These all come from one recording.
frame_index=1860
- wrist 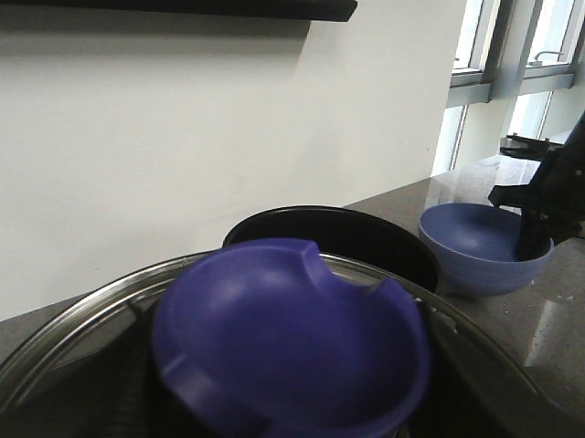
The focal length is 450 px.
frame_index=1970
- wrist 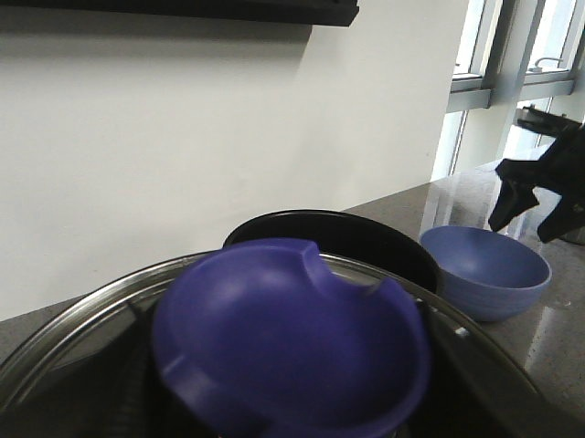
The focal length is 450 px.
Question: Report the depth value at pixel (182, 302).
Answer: about 10.5 centimetres

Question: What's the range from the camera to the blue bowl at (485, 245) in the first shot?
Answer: about 58.5 centimetres

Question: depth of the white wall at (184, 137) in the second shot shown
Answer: about 51.3 centimetres

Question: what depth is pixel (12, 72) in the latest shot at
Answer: about 38.4 centimetres

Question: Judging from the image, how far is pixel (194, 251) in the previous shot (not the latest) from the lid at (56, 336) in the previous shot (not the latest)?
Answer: about 43.3 centimetres

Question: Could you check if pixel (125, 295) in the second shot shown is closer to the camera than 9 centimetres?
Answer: no

